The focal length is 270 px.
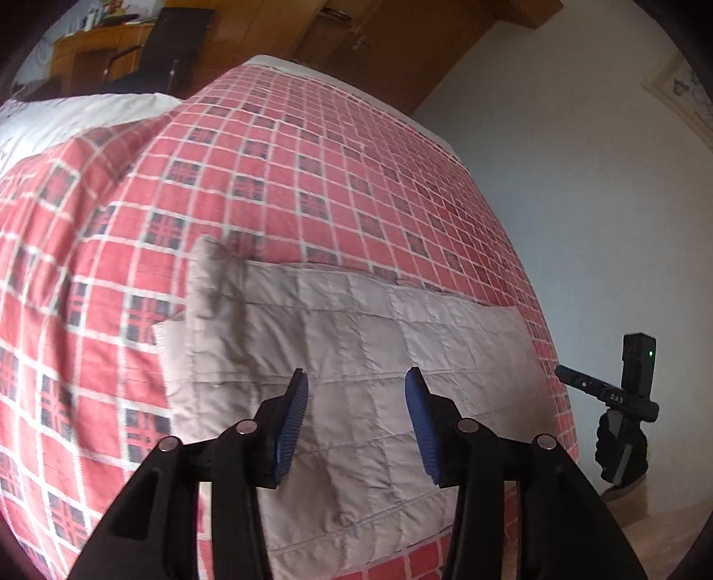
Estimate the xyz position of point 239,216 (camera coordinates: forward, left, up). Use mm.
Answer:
(292, 140, 102)

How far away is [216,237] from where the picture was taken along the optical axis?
0.864 feet

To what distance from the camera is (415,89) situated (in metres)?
2.065

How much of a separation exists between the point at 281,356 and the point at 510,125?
1.934 metres

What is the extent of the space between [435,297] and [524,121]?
1.685 metres

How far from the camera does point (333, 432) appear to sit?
0.213 meters

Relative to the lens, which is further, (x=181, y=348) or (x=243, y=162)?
(x=243, y=162)

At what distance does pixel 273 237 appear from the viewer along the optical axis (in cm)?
30.5

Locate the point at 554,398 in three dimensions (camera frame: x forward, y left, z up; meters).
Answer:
(0.505, -0.479, -0.232)

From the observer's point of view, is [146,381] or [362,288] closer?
[146,381]

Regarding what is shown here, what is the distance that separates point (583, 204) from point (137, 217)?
5.091 ft

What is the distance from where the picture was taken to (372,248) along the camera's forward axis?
38.7 cm

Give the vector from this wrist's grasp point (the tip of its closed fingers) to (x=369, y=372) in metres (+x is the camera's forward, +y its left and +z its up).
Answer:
(0.131, -0.013, -0.033)

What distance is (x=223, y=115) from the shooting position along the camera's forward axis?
367mm

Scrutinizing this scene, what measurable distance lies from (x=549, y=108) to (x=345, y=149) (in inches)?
61.14

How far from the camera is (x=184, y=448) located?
0.064 metres

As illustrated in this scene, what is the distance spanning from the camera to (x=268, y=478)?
0.203 feet

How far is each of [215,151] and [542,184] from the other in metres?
1.514

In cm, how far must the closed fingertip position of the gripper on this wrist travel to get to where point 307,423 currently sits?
10.6

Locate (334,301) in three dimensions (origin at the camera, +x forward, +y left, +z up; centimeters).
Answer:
(28.5, 2.3, 0.1)

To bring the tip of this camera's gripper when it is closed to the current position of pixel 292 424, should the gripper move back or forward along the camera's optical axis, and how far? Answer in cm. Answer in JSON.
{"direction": "back", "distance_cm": 4.3}

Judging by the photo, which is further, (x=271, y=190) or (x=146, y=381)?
(x=271, y=190)

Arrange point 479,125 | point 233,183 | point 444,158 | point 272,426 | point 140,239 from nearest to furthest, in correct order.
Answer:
point 272,426, point 140,239, point 233,183, point 444,158, point 479,125

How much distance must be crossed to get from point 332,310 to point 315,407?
0.327 feet

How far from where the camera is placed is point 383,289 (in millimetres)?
327

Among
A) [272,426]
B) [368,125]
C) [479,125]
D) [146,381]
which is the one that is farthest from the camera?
[479,125]

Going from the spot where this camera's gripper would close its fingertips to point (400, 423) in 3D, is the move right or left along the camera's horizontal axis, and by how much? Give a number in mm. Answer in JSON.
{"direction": "right", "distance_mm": 43}
